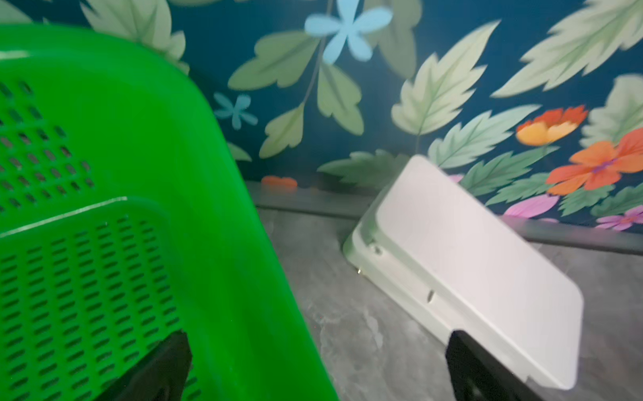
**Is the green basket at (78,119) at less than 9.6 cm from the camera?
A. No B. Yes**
A.

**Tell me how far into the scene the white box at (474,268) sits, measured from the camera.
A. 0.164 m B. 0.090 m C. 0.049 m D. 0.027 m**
A.

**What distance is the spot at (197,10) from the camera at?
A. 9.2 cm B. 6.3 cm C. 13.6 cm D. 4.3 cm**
C.

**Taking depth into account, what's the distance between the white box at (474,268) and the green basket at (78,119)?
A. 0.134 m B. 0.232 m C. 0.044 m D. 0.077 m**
B.

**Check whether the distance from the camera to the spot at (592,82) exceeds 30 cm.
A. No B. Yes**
A.

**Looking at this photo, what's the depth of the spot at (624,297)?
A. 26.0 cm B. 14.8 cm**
A.

